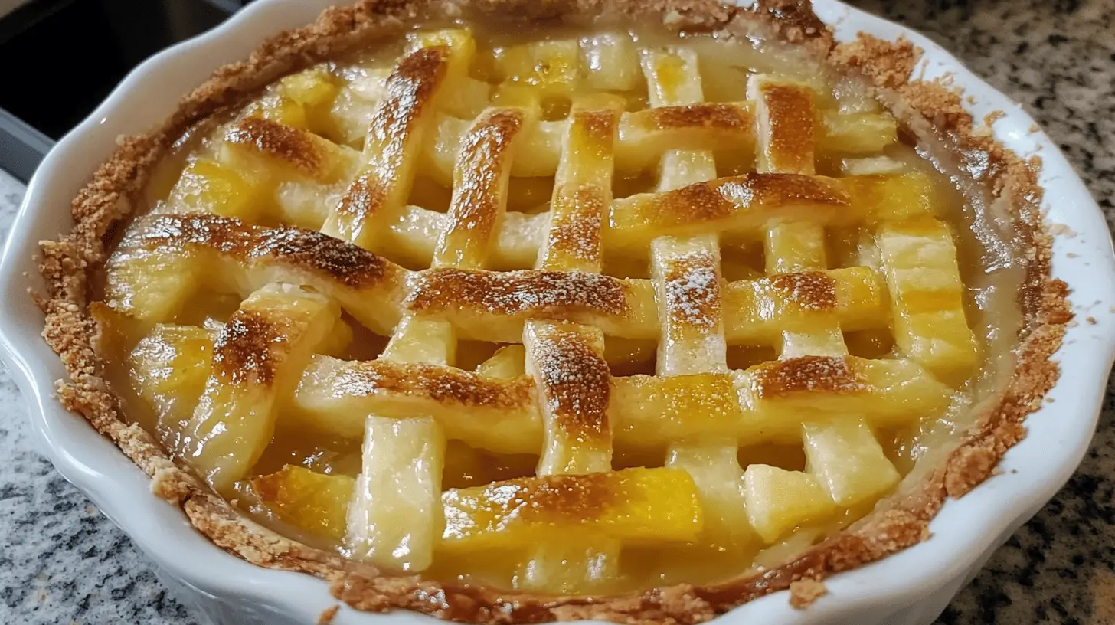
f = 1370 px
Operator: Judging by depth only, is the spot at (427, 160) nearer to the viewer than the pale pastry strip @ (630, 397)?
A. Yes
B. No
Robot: B
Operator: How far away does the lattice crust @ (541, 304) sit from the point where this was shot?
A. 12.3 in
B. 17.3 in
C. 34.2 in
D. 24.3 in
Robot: A
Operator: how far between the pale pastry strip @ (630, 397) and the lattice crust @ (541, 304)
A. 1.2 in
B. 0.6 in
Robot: A
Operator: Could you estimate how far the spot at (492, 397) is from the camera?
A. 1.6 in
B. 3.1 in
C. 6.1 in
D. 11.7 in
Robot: D
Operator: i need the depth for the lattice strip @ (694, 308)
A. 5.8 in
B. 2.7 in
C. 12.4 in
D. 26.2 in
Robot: C
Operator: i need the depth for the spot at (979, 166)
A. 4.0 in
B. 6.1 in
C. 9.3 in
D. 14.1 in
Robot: D
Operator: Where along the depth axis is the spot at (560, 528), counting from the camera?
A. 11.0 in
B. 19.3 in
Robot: A
